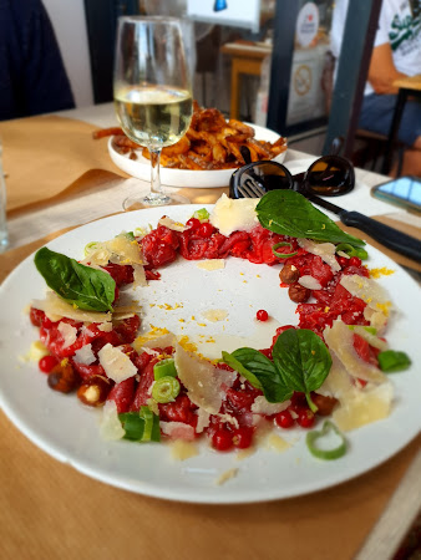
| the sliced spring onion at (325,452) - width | 0.024 m |
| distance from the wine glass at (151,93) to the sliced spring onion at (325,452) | 0.401 m |
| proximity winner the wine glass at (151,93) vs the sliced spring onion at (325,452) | The sliced spring onion |
